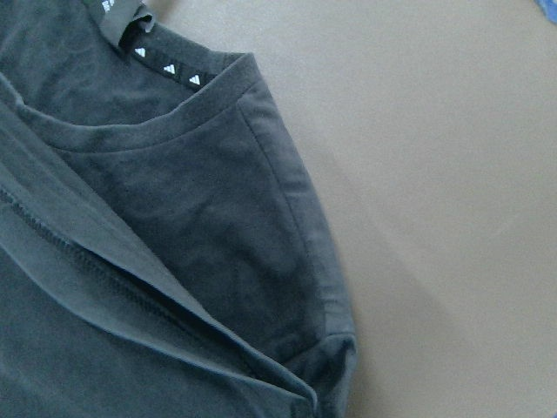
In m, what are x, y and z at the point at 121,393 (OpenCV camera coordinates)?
(-0.077, 0.090, 0.195)

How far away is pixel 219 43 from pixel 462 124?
137 millimetres

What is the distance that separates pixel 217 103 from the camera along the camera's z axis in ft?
0.712

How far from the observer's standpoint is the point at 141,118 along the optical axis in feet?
0.739

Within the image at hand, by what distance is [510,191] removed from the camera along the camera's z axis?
0.639ft

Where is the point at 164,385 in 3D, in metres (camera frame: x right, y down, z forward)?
(-0.055, 0.085, 0.191)

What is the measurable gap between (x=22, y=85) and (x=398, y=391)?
264 millimetres

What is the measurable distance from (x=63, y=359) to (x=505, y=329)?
0.214m

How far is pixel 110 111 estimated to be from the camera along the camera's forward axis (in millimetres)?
228

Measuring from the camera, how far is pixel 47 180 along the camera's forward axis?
21.9cm

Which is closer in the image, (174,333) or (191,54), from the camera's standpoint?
(174,333)

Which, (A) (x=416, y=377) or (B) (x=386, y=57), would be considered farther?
(B) (x=386, y=57)

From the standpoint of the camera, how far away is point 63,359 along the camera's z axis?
0.201 metres

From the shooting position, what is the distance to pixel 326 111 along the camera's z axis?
0.696 feet

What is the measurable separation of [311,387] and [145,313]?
0.284 ft

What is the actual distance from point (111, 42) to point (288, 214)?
14.4 centimetres

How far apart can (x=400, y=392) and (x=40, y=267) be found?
0.615 feet

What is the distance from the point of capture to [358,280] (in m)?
0.198

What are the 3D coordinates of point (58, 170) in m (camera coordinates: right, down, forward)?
(-0.122, -0.021, 0.222)

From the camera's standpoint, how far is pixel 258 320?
0.659 feet
